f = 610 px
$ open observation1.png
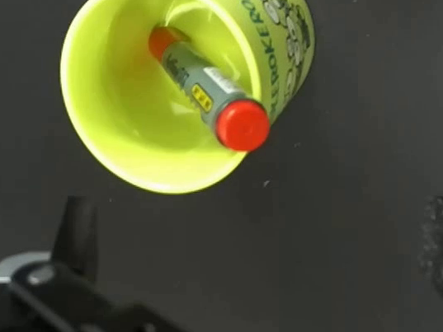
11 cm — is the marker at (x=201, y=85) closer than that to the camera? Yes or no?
no
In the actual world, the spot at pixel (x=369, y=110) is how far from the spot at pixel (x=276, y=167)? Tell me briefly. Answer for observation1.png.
Just about 5.9 cm.
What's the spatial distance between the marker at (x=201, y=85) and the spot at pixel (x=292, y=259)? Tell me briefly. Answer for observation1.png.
~16.4 cm
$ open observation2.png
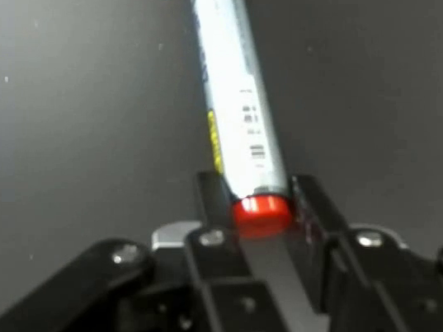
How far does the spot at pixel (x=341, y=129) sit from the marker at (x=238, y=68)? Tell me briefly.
It's about 6.8 cm.
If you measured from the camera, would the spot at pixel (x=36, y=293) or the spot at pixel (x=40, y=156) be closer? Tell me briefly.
The spot at pixel (x=36, y=293) is the nearer one.
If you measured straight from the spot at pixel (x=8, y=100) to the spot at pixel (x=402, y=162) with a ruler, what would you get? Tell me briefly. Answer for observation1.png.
About 24.2 cm apart.
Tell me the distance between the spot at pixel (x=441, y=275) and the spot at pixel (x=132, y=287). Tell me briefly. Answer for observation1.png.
28.1 cm
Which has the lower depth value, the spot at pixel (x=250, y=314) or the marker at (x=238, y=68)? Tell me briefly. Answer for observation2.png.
Should be the spot at pixel (x=250, y=314).
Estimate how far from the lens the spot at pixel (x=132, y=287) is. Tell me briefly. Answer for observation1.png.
Around 40.9 cm.
